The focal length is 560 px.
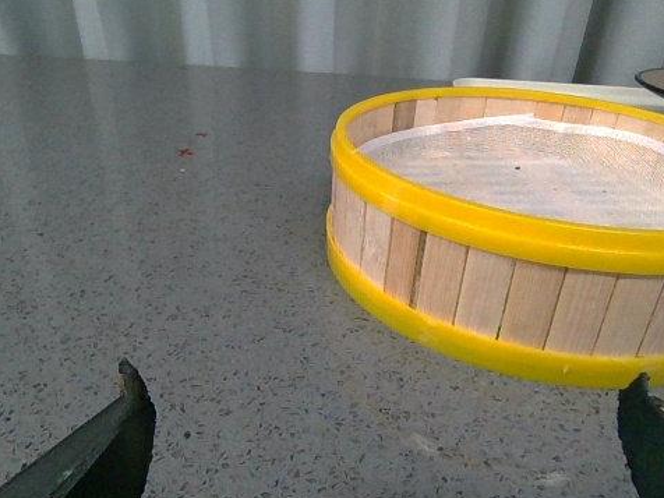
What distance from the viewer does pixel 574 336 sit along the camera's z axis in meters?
0.20

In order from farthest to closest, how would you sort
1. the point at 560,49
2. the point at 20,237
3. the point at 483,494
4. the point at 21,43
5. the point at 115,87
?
the point at 21,43
the point at 560,49
the point at 115,87
the point at 20,237
the point at 483,494

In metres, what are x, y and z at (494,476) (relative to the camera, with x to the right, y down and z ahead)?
(0.052, 0.073, 0.174)

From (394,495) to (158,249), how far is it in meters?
0.19

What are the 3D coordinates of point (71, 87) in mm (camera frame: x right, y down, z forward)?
(-288, -179, 625)

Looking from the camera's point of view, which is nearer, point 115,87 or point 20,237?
point 20,237

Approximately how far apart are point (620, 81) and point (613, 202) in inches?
19.82

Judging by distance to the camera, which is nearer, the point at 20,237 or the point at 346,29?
the point at 20,237

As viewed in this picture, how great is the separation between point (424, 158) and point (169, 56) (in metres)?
0.53

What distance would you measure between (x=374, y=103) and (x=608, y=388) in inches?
7.86

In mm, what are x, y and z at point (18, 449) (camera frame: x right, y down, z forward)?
(-102, 65, 175)

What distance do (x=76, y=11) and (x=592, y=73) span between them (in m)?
0.68

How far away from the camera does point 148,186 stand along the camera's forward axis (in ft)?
1.24

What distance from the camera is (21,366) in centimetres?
21.1

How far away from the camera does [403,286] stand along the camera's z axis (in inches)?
9.10

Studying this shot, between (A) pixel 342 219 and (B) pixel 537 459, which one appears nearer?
(B) pixel 537 459

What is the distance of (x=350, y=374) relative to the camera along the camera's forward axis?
0.21 meters

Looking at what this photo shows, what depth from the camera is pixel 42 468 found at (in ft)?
0.24

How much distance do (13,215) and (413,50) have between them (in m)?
0.56

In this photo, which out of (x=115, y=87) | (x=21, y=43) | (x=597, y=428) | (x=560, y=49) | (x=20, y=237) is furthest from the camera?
(x=21, y=43)

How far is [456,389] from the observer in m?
0.21

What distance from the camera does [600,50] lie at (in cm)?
73.3

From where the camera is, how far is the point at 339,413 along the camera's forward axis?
0.643 feet
